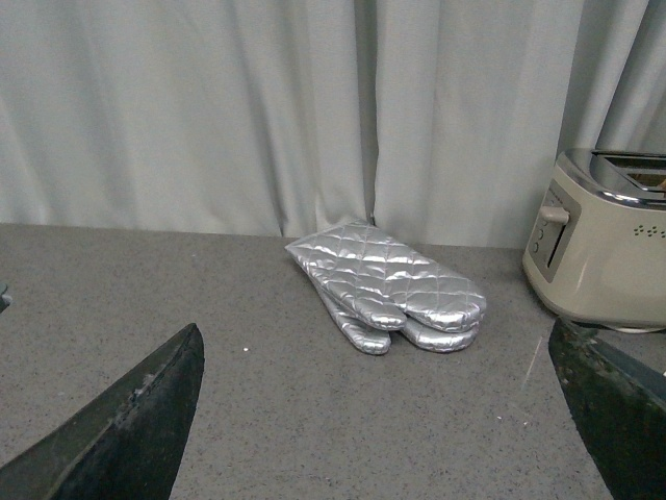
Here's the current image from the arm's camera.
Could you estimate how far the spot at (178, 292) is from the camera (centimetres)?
56.8 centimetres.
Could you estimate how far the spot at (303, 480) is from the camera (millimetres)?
356 millimetres.
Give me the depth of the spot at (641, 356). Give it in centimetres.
49.4 centimetres.
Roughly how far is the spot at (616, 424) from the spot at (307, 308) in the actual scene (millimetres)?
482 millimetres.
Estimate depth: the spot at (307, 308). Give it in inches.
21.7 inches.
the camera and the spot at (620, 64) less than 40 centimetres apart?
No.
